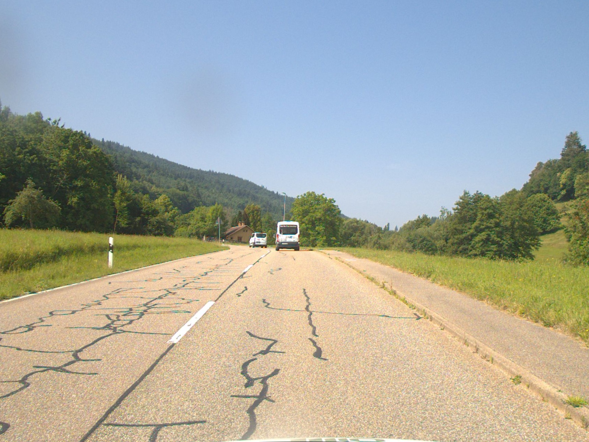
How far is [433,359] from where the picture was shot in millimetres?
6793

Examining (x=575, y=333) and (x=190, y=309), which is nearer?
(x=575, y=333)

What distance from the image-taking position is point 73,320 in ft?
30.2

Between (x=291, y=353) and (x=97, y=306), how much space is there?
5212 mm

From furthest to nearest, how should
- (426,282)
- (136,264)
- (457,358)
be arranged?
(136,264)
(426,282)
(457,358)

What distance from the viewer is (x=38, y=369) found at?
6.07 m

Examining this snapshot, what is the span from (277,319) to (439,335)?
2635mm

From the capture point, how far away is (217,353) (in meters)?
6.92

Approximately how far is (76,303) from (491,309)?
7.52m

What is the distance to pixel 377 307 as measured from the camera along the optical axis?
35.9 feet

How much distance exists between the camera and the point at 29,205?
2825 inches

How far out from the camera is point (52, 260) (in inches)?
731

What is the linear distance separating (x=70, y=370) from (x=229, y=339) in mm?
2221

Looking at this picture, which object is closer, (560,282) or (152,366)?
(152,366)

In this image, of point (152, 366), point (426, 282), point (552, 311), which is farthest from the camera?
point (426, 282)

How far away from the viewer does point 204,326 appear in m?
8.73

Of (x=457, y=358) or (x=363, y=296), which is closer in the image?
(x=457, y=358)

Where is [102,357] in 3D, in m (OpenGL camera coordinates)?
(-2.13, -1.45, -6.66)

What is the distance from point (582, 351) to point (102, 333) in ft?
19.9

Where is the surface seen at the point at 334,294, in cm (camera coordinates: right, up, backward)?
(87, -151, -1293)

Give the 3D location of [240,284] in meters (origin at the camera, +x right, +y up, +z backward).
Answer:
(-1.34, -1.51, -14.93)

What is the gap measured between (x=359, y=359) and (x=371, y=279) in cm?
948

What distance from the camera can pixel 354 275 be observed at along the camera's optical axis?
703 inches
